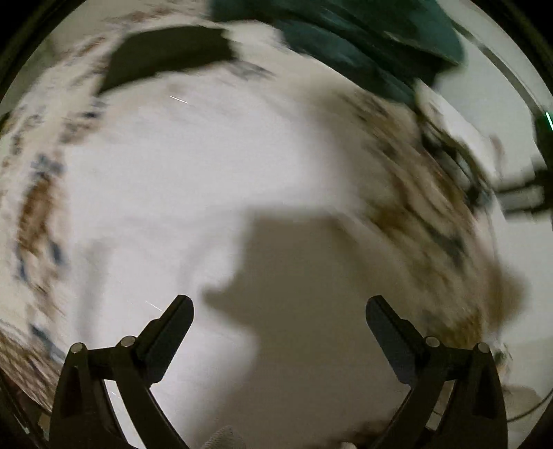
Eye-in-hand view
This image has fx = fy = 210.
the spot at pixel x=126, y=88 z-depth (cm) = 28.2
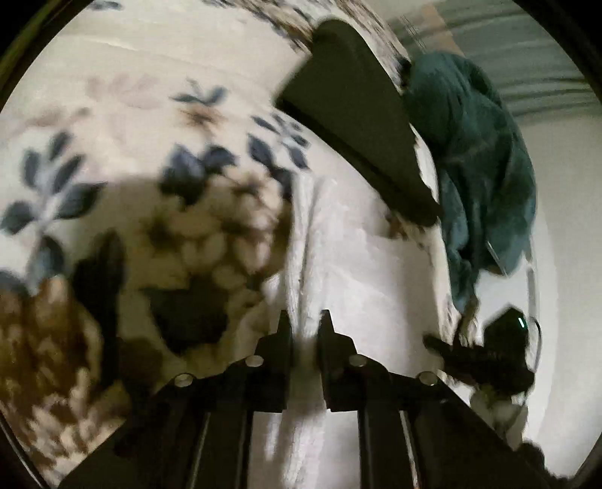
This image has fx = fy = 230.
the spot at pixel x=315, y=90 z-depth (cm) = 22.7
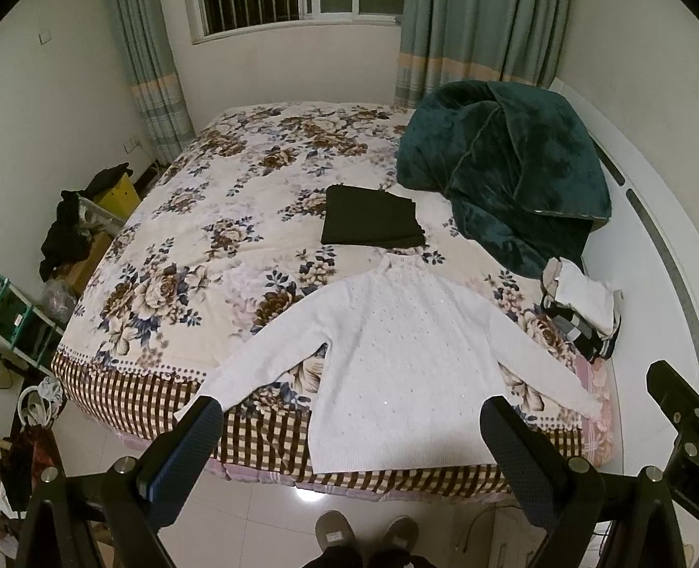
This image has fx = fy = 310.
the spot at pixel x=434, y=419 z-depth (cm) = 58.6
